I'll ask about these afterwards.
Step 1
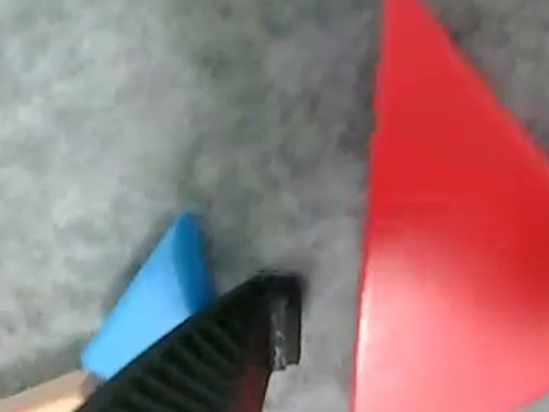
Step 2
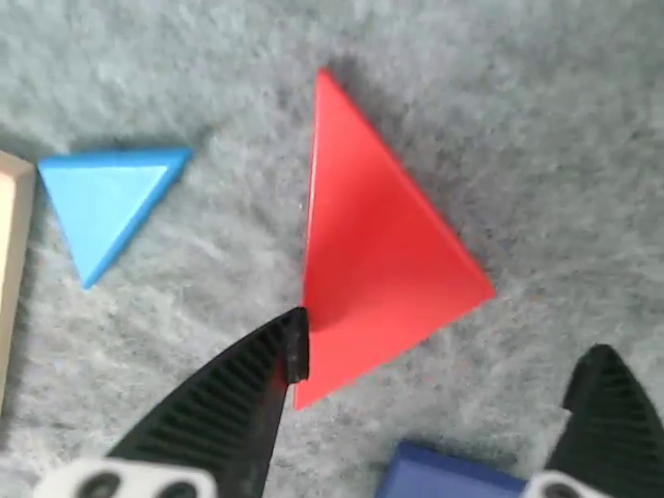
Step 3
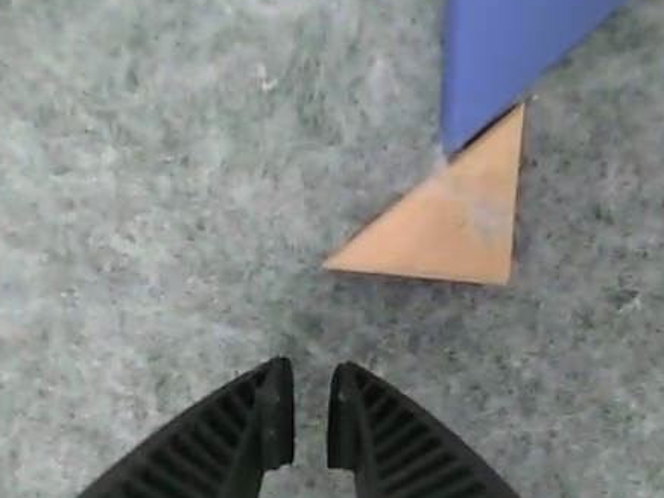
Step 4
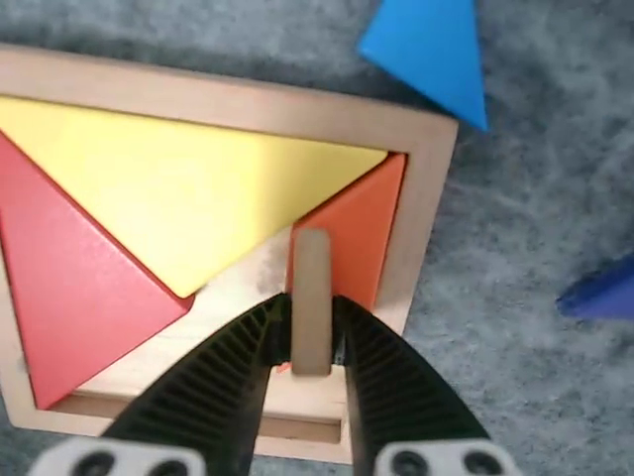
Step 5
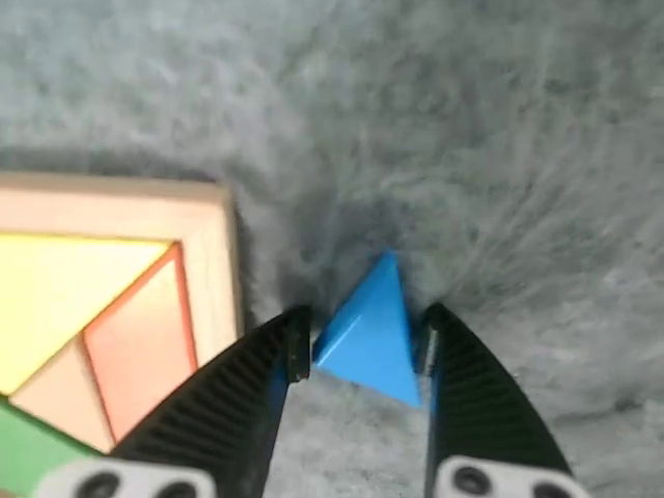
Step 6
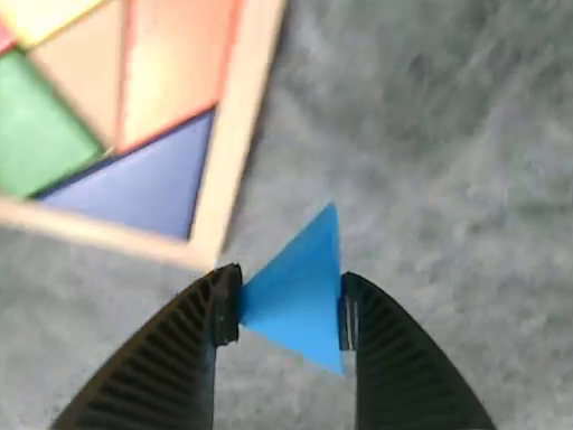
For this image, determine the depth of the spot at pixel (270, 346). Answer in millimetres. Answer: Depth: 207 millimeters.
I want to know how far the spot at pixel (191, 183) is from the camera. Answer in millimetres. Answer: Depth: 158 millimeters.
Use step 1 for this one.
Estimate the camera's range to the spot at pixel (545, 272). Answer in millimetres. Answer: About 101 millimeters.
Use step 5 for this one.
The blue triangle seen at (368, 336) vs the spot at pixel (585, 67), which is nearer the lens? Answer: The spot at pixel (585, 67), it seems.
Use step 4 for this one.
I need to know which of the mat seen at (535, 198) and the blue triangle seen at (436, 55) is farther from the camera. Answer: The mat is further away.
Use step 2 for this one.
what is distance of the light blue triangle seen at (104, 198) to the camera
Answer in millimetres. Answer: I'd estimate 108 millimeters.
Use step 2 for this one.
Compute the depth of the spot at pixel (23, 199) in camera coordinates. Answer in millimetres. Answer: 114 millimeters, roughly.
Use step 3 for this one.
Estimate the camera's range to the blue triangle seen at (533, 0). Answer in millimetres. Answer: The camera is 128 millimeters from the blue triangle seen at (533, 0).
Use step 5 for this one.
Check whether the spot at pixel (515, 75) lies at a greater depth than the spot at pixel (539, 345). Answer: nope
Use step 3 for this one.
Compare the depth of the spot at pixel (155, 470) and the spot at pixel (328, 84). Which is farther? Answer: My answer is the spot at pixel (328, 84).
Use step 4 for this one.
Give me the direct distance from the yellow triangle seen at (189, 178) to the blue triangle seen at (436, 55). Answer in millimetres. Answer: I'd say 65 millimeters.
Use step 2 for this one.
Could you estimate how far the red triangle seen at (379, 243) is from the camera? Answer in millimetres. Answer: That's 115 millimeters.
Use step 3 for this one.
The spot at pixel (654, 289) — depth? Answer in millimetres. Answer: The camera is 143 millimeters from the spot at pixel (654, 289).
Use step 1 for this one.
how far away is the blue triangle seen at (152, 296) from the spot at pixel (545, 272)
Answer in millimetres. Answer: Roughly 64 millimeters.
